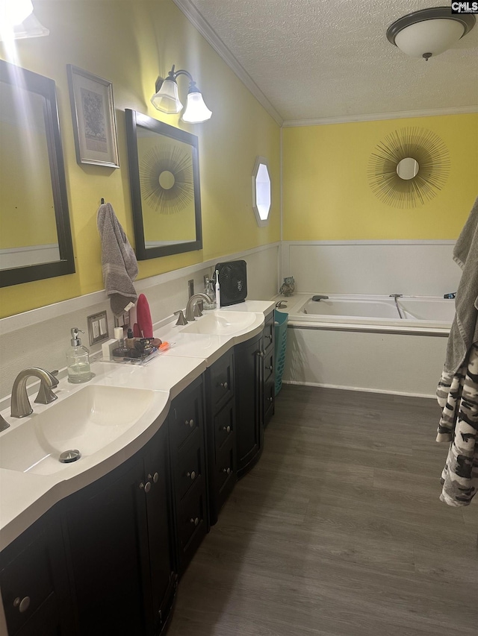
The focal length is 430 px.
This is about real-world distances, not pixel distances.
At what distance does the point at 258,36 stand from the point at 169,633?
9.53ft

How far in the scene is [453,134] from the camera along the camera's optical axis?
4.14 m

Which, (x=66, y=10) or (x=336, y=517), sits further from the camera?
(x=336, y=517)

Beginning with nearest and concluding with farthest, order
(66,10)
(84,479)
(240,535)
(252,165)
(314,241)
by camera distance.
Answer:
(84,479), (66,10), (240,535), (252,165), (314,241)

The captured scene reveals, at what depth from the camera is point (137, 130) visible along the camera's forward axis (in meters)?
1.86

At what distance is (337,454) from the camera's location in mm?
2576

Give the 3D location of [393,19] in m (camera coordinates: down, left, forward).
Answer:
(-1.59, -0.82, 2.30)

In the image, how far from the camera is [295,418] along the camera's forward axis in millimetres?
3033

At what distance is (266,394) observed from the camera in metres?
2.82

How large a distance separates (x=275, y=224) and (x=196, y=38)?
2.31 metres

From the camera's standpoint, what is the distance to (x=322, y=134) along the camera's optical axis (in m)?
4.45

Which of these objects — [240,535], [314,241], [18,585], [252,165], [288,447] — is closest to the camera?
[18,585]

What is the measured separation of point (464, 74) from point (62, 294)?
328 centimetres

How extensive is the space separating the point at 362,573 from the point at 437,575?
29cm

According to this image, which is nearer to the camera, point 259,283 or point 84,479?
point 84,479

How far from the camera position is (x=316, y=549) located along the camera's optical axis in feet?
6.09

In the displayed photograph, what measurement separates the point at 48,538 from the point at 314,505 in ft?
5.01

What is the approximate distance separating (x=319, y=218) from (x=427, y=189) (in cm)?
109

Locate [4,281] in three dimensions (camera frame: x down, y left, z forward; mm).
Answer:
(-106, 682, 1253)

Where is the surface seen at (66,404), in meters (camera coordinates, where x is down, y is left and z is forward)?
(0.27, 0.53, 1.33)

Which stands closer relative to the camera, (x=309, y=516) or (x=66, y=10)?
(x=66, y=10)

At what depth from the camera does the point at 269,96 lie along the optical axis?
144 inches

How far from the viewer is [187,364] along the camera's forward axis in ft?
5.30
